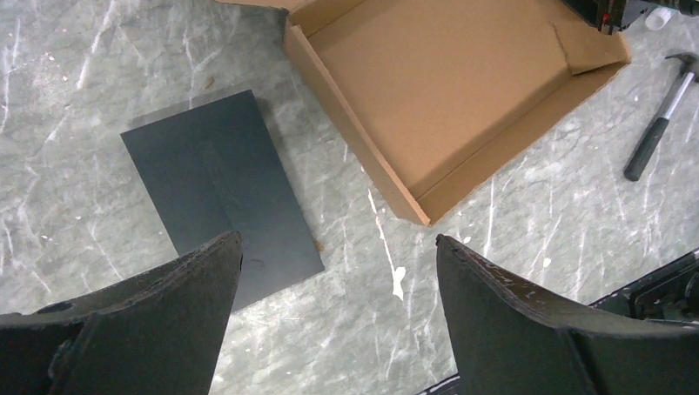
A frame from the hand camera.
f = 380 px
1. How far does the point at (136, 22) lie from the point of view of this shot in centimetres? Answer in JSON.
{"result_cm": 28.9}
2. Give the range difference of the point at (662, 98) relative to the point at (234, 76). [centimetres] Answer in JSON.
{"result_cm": 12.7}
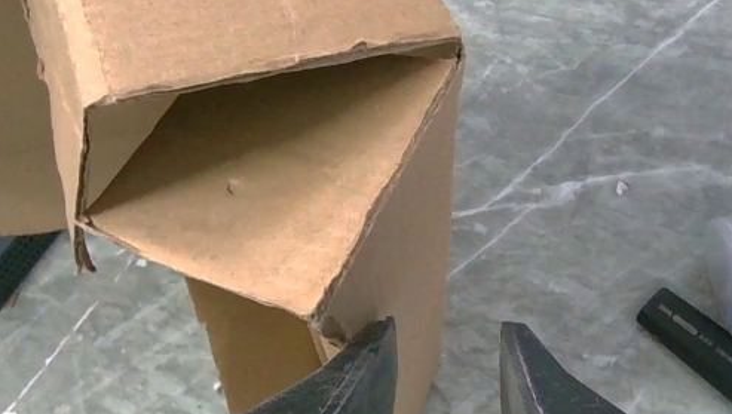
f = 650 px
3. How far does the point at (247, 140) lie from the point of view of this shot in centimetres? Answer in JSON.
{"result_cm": 12.7}
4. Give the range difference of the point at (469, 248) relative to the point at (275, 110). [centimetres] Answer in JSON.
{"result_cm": 24.8}
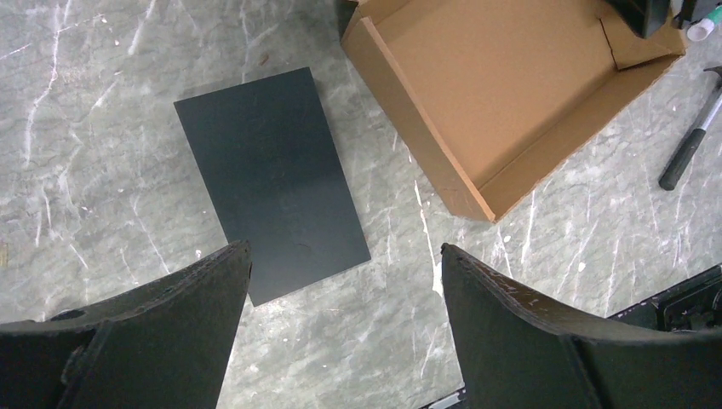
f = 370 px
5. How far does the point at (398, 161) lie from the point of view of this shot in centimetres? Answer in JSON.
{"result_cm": 32.9}
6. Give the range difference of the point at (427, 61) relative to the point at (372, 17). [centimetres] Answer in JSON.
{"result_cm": 4.3}
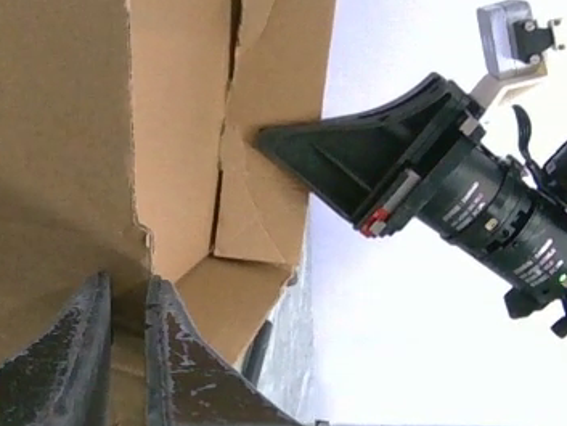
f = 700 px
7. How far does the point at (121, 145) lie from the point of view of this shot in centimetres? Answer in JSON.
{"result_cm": 13.0}
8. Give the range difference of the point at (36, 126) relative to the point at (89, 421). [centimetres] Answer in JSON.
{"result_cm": 4.3}
